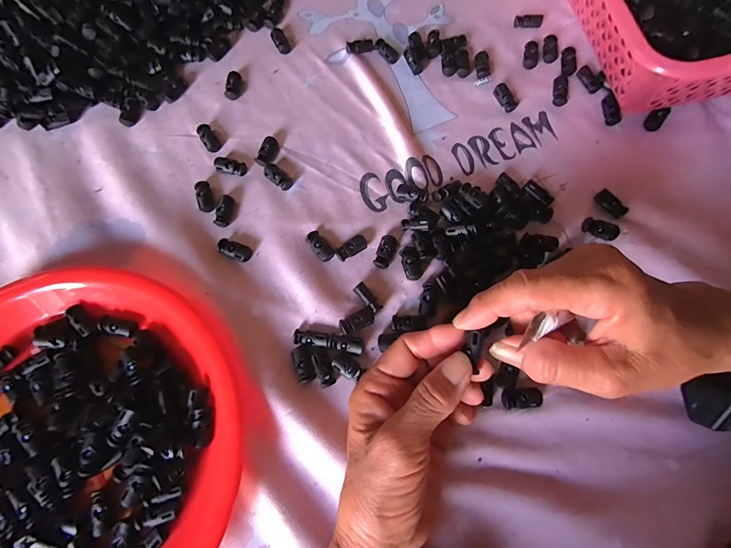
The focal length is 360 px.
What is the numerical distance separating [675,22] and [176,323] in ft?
1.565

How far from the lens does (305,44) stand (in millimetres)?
376

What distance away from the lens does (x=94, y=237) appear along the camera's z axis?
1.017 ft

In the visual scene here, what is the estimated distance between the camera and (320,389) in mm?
278

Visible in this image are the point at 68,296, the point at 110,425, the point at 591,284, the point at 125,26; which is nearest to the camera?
the point at 591,284

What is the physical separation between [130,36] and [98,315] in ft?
0.882

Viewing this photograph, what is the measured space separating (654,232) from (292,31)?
15.71 inches

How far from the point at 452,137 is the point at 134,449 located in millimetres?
360

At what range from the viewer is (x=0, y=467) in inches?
9.89

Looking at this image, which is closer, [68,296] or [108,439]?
[108,439]

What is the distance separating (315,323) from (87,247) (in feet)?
0.672

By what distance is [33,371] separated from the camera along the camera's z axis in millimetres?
272

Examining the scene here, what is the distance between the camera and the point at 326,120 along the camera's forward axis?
1.151 ft

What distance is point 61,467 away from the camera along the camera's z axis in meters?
0.243

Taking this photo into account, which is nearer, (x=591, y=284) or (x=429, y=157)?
(x=591, y=284)

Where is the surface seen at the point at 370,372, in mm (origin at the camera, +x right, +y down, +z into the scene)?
(4, 63, 231)

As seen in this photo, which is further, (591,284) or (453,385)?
(453,385)

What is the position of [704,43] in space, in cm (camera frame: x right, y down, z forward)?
(28.5, -19.4, 30.4)

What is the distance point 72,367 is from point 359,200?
0.846 ft

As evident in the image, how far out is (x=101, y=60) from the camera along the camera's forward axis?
0.344 meters

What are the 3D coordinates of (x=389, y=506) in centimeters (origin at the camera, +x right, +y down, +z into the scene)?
(1.2, 12.0, 18.6)

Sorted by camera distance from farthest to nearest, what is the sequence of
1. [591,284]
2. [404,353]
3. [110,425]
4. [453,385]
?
[110,425]
[404,353]
[453,385]
[591,284]

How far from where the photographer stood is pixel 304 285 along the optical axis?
0.299 m
